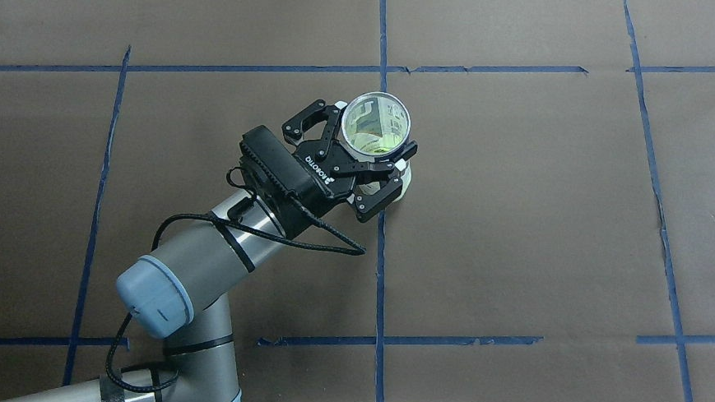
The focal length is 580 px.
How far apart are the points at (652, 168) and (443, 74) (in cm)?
33.9
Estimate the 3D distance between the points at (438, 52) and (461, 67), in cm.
4.5
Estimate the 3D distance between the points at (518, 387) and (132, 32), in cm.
78.1
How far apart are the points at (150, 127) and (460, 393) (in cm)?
57.8
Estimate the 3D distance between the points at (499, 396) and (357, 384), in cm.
18.1
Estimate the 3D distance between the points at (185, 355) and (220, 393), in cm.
5.5
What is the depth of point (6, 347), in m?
0.744
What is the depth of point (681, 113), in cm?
87.6
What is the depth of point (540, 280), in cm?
78.8
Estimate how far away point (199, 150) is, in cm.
85.3
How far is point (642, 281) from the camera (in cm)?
78.7
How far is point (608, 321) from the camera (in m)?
0.767
